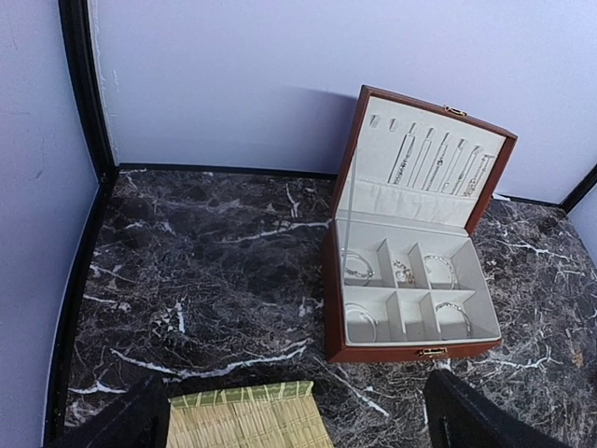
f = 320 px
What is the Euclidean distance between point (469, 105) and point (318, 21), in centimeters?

30 cm

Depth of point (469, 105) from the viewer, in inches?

19 in

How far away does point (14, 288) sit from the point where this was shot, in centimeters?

25 cm

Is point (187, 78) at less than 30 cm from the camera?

no

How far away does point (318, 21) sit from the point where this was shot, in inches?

14 in

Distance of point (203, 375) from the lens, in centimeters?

32 cm

